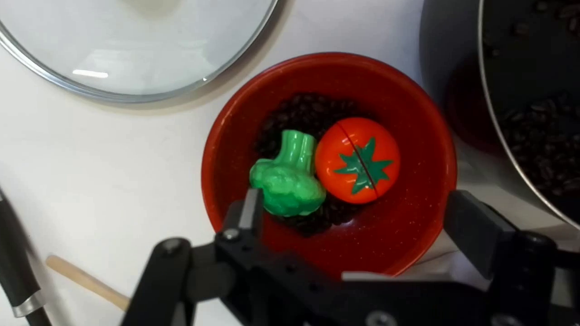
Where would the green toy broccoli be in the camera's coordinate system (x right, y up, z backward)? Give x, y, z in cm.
(-0.5, -0.7, -21.5)

